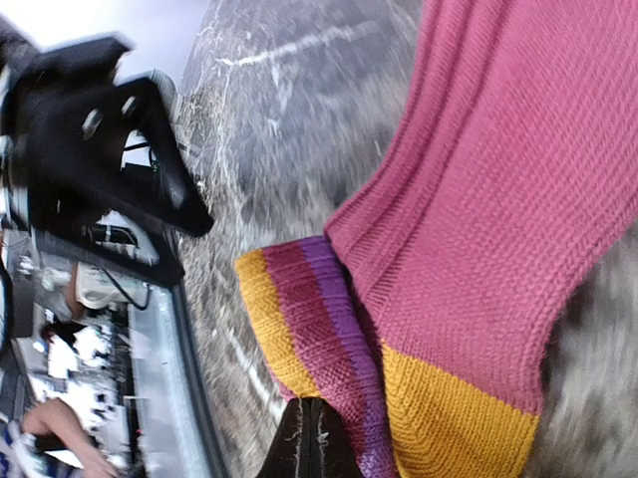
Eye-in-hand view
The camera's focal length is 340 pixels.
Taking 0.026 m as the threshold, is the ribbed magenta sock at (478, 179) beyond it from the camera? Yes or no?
yes
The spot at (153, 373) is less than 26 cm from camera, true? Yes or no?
no
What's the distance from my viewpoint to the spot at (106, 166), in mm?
Roughly 108 mm.
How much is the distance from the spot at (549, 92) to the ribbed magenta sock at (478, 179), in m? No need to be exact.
Roughly 0.02 m in a straight line.
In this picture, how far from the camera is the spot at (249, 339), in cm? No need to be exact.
The camera is 17 cm from the spot at (249, 339).
